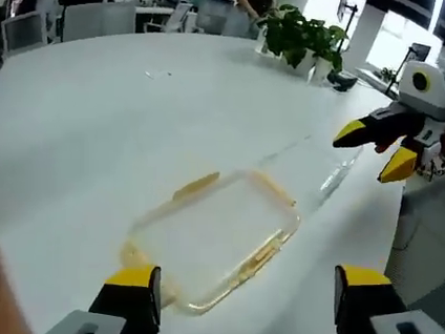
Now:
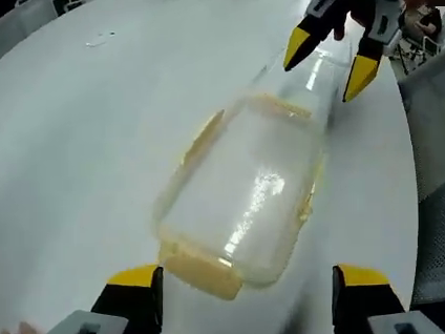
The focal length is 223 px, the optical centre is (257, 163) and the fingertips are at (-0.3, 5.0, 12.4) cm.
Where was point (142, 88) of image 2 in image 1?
[171, 130]
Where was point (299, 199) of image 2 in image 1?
[250, 263]
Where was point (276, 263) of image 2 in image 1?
[205, 301]
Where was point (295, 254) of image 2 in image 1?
[224, 303]
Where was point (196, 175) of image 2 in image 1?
[178, 214]
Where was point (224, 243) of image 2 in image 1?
[174, 268]
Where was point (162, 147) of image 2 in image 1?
[162, 182]
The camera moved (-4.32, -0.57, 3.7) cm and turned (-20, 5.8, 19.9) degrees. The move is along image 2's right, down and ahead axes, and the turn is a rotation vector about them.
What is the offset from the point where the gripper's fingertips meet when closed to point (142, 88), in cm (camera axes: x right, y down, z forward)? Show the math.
In image 1: (171, 130)
Lens distortion: too large to triangulate
Estimated depth ≈ 24.1 cm
Right of the camera ≈ -14.5 cm
Down from the camera ≈ -9.4 cm
Offset = (right, down, depth) - fingertips = (-14.5, -9.4, 24.1) - (-0.3, 5.0, 12.4) = (-14.2, -14.4, 11.7) cm
If I closed now, would that point be between the fingertips? no
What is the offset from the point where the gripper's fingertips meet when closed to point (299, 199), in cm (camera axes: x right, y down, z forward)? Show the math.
In image 1: (250, 263)
Lens distortion: small
With the camera's turn undone = (250, 263) rotated by (20, -5.8, -19.9) degrees = (248, 181)
Parallax in x = 248 - 299 = -51 px
Pixels from centre = 248 - 257 = -9 px
Depth = (focal length · move right - pixels from centre · move ahead) / parallax = (223 · (-4.32) - (-9) · 3.7) / (-51) = (-963.36 - (-33.3)) / (-51) = -930.06 / (-51) = 18.2 cm
Right of the camera = (x - centre x) · depth / focal length = (299 - 257) · 18.2 / 223 = 3.4 cm
Down from the camera = (y - centre y) · depth / focal length = (199 - 163) · 18.2 / 223 = 2.9 cm
Offset = (right, down, depth) - fingertips = (3.4, 2.9, 18.2) - (-0.3, 5.0, 12.4) = (3.7, -2.1, 5.8) cm
If I closed now, would that point be between the fingertips? no
